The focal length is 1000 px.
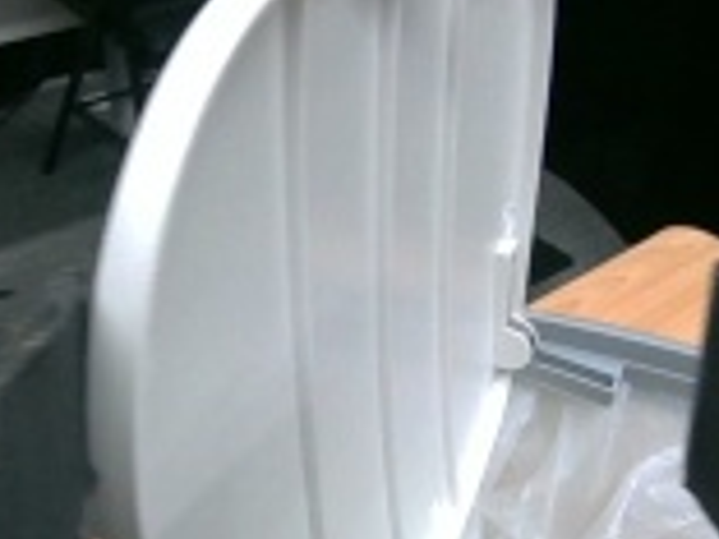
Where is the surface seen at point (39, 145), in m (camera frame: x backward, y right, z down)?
(-2.192, -0.700, -0.269)

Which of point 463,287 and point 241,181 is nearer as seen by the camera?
point 241,181

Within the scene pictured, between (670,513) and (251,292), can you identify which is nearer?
(251,292)

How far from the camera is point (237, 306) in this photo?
0.124 metres

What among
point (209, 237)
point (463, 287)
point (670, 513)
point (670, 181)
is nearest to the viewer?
point (209, 237)

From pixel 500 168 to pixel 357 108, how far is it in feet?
0.308

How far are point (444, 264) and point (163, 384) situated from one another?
125mm

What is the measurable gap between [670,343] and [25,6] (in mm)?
1958

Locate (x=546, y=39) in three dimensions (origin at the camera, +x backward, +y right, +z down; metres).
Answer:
(-0.227, 0.041, -0.050)

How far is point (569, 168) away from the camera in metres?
1.801

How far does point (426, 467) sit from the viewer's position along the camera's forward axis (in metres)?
0.220

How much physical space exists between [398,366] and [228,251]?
8.1cm

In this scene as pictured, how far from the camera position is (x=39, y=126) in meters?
2.256

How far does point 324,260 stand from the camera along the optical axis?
148mm

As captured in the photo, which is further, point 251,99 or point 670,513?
point 670,513

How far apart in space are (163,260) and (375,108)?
2.90 inches

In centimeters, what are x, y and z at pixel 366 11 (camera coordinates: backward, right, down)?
(-14.2, 0.1, -3.5)

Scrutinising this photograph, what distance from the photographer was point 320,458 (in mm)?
158

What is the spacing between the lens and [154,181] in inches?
3.84

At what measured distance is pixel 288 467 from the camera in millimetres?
147

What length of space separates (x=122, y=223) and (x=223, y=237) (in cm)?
2.8

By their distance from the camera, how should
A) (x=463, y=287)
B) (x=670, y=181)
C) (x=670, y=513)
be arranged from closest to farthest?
(x=463, y=287), (x=670, y=513), (x=670, y=181)

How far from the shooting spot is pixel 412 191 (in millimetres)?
181
